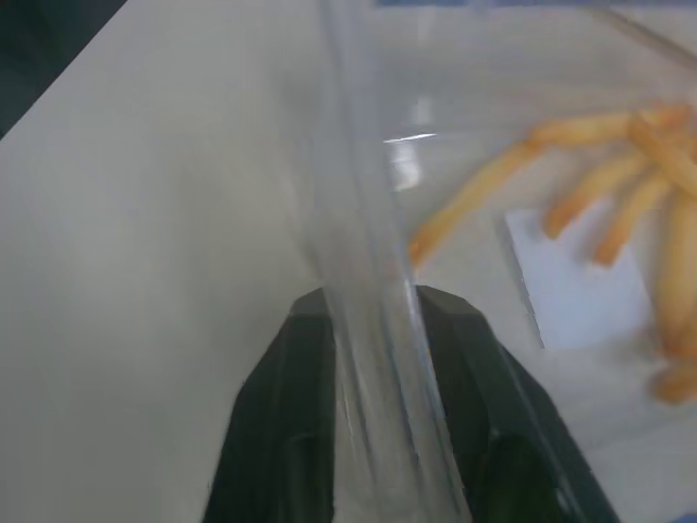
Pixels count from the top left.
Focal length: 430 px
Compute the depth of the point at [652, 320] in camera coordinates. approximately 0.134 meters
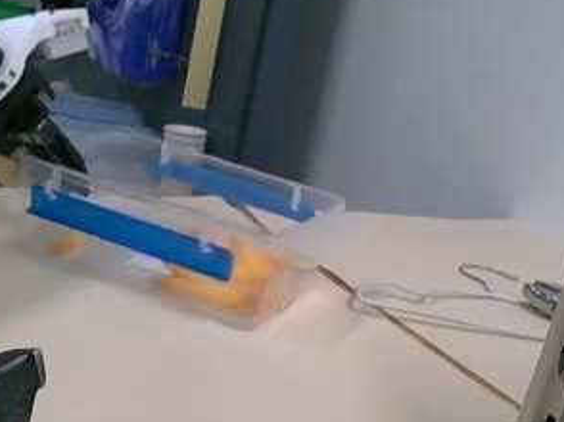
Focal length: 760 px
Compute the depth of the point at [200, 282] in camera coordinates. approximately 0.472 meters
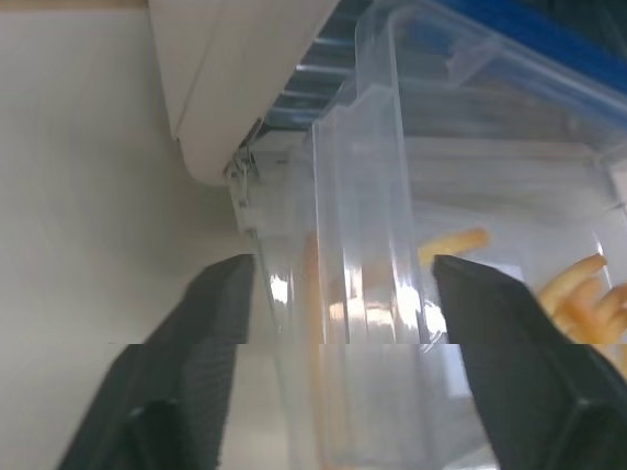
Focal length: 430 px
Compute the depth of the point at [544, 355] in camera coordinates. approximately 0.066 meters
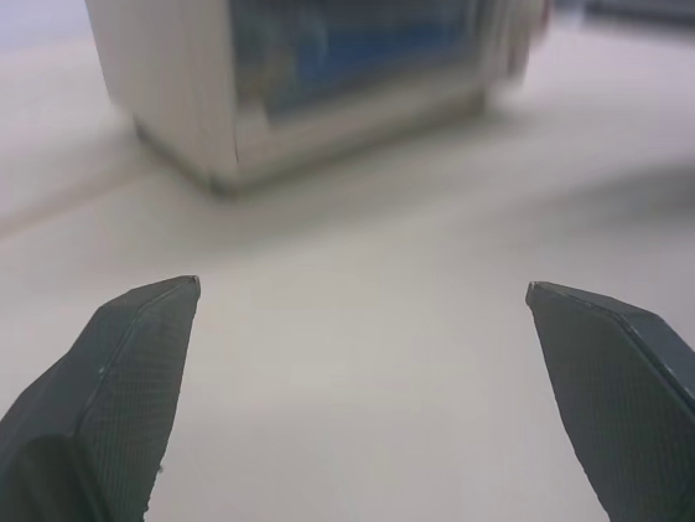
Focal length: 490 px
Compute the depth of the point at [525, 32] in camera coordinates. approximately 0.382 meters
